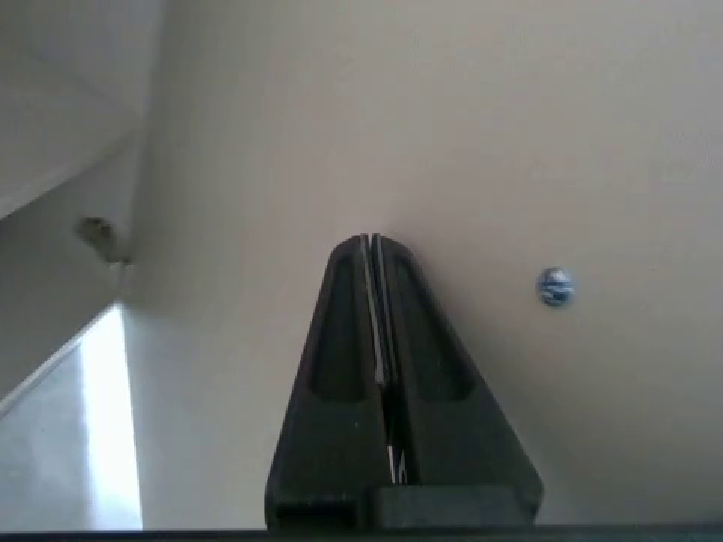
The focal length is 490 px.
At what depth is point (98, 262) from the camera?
57.2cm

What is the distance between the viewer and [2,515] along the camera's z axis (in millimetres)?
542

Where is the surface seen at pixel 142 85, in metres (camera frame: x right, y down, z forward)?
(-0.183, -0.156, 0.404)

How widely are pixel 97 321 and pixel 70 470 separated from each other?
192 mm

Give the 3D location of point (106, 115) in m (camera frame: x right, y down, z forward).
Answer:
(-0.228, -0.140, 0.429)

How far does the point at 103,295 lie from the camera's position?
2.005ft

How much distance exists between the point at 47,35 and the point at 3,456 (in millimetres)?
490

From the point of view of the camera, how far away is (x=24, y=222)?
23.03 inches

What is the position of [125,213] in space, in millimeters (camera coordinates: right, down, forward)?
(-248, -61, 506)

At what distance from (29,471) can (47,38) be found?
0.497 m

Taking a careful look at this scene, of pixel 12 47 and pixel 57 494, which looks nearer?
pixel 12 47

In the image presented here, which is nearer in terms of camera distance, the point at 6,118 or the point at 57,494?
the point at 6,118

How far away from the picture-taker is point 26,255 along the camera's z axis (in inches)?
23.80

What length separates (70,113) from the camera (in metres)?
0.413

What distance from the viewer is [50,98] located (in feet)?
1.353

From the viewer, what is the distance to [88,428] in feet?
2.089

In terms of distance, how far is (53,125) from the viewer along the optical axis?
0.398m

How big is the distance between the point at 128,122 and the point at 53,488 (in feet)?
1.517

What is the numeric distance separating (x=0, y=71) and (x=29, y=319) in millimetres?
292

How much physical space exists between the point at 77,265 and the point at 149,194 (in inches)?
8.28
